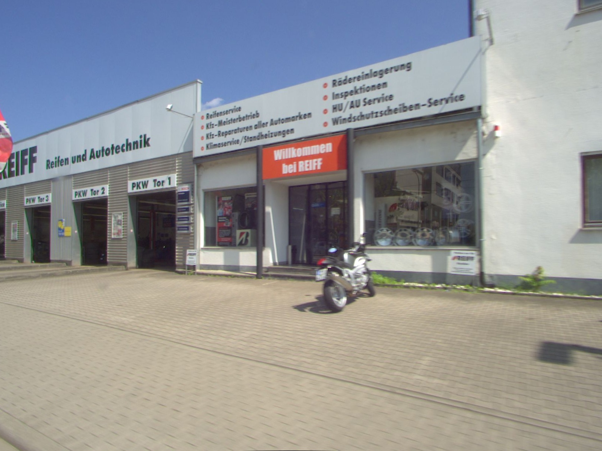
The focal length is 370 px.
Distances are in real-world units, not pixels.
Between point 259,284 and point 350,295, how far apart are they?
2.90 metres

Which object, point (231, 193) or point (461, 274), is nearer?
point (461, 274)

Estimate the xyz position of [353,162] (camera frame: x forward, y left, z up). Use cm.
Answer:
(968, -135, 156)

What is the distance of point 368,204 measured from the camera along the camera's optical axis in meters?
10.4

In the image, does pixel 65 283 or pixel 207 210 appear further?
pixel 207 210

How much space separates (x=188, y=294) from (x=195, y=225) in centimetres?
466

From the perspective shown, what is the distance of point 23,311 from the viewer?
6851 millimetres

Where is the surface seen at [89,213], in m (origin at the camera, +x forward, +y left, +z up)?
(23.78, 13.86, 0.77)

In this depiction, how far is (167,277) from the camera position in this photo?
1160 cm

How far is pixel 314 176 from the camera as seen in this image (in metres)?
10.9

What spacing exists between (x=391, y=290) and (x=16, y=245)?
72.3 ft

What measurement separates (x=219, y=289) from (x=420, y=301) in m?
4.69

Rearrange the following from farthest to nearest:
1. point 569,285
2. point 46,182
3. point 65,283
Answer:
point 46,182 → point 65,283 → point 569,285

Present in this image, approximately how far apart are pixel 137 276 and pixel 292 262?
5.17 meters

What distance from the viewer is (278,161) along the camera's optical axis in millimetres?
10919

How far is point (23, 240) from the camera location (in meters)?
20.2

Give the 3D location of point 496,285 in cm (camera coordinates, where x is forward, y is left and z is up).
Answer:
(812, -422, -126)

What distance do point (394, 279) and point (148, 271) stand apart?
9.02 m

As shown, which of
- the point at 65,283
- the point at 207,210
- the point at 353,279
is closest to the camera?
the point at 353,279

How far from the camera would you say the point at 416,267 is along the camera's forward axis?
9215mm

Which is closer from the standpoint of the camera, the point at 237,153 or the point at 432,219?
the point at 237,153

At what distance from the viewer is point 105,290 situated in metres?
9.26

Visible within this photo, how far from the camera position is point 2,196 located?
21.9m
